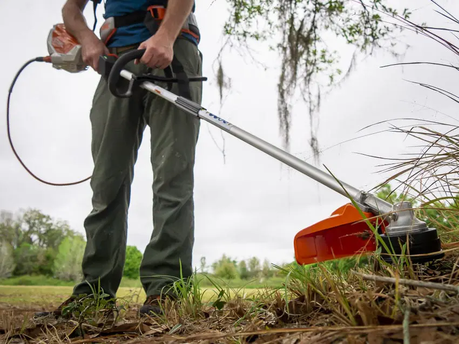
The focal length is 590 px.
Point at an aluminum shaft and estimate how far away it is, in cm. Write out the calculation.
Position in the image: (265, 147)
Edges: (122, 71), (390, 210)
Size in the image = sqrt((390 - 122)^2 + (210 - 71)^2) = 302 px
Physical size ≈ 105.1 cm
Distance = focal length * physical size / size in the image = 590 * 105.1 / 302 = 205.3 cm
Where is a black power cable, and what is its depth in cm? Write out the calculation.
Position in the image: (9, 136)
Edges: (16, 73), (47, 184)
Size in the image = sqrt((47 - 16)^2 + (184 - 73)^2) = 115 px
Physical size ≈ 61.8 cm
Distance = focal length * physical size / size in the image = 590 * 61.8 / 115 = 317.1 cm
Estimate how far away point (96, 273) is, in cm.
261.7
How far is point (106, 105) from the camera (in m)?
2.658
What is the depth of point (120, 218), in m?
2.691
